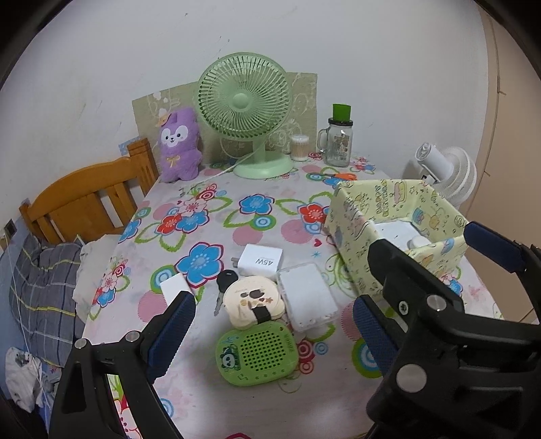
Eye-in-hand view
**Question:** Which is nearer to the camera, would you say: the cream bear-shaped case at (254, 301) or the green lid at (341, 112)?
a. the cream bear-shaped case b. the green lid
**Answer:** a

**Question:** Of the black key at (225, 282) and the purple plush at (179, 145), which one is farther from the camera?
a. the purple plush b. the black key
**Answer:** a

**Question:** Is the distance from the camera to the green perforated speaker at (259, 351) smaller than the distance from the camera to the cotton-swab jar at (299, 147)?
a. No b. Yes
**Answer:** b

**Question:** camera to the green desk fan at (245, 101) distance pls
a. 0.357 metres b. 0.622 metres
**Answer:** a

**Question:** the depth at the spot at pixel (169, 328)?
a. 0.040 metres b. 0.079 metres
**Answer:** b

